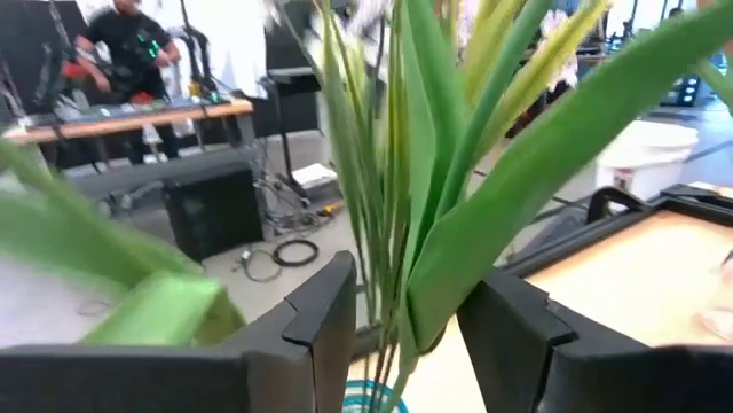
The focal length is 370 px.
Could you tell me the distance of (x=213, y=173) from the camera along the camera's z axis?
7.241 feet

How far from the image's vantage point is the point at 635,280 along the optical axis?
1.426ft

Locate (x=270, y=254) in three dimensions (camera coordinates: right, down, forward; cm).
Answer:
(-61.1, 26.8, 230.4)

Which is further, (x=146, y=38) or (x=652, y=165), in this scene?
(x=146, y=38)

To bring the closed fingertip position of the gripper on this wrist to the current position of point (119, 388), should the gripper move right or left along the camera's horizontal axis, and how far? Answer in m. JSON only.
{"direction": "left", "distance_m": 0.035}

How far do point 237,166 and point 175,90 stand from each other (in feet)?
2.956

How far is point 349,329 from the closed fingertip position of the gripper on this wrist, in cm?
2.6

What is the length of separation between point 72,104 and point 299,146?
198.9 cm

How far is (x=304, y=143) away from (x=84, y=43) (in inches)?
81.85

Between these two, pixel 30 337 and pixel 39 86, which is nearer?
pixel 30 337

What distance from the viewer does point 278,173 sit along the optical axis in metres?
3.396

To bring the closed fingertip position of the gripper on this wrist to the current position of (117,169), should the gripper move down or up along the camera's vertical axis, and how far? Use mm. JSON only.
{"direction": "up", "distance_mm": 284}

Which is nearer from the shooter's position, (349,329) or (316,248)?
(349,329)

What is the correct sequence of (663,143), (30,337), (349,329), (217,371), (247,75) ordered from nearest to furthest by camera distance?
(217,371)
(349,329)
(30,337)
(663,143)
(247,75)

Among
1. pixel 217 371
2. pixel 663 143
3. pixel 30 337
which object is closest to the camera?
pixel 217 371

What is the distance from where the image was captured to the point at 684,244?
0.496 m

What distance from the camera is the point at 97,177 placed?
223.7 centimetres

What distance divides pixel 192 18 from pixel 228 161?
1327 mm

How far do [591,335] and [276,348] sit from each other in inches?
2.00

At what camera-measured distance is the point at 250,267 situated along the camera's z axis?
2.175 metres

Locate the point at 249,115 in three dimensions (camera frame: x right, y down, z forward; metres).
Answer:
(-0.823, -0.654, 2.537)

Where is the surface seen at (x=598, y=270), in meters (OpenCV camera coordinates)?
(0.286, 0.074, 0.459)

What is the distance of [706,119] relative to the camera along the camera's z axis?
3930mm

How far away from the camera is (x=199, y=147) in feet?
8.943

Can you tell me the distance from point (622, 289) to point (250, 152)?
2.440 meters

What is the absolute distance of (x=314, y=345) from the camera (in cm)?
6.0

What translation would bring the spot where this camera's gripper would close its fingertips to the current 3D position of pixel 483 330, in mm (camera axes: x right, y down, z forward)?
(16, 9, -24)
